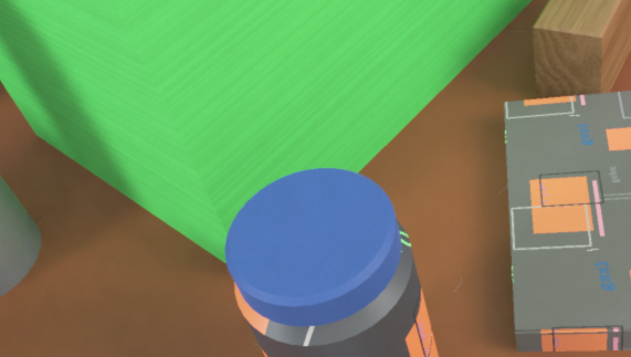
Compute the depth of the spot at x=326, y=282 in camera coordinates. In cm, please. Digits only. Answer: 24.6
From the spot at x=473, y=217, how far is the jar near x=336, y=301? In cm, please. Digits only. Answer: 16.0
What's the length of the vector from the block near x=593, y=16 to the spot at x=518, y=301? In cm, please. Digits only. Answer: 14.8
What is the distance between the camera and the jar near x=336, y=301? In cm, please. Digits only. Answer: 24.5
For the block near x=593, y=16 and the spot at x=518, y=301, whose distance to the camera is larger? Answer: block near x=593, y=16
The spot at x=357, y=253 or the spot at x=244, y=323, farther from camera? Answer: spot at x=244, y=323
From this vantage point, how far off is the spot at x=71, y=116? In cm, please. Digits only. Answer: 42.4
